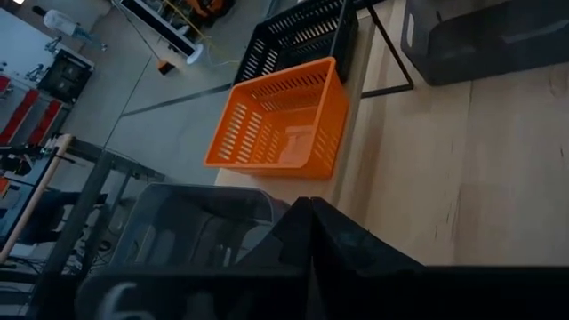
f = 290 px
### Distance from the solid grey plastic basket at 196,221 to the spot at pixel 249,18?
130.5 inches

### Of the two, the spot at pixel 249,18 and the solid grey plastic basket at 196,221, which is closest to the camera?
The solid grey plastic basket at 196,221

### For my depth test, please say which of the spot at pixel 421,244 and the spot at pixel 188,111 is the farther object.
The spot at pixel 188,111

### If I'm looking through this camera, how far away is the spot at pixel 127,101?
171.7 inches

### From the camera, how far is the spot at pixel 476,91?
14.9 inches

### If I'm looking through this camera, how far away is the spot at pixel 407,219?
14.4 inches

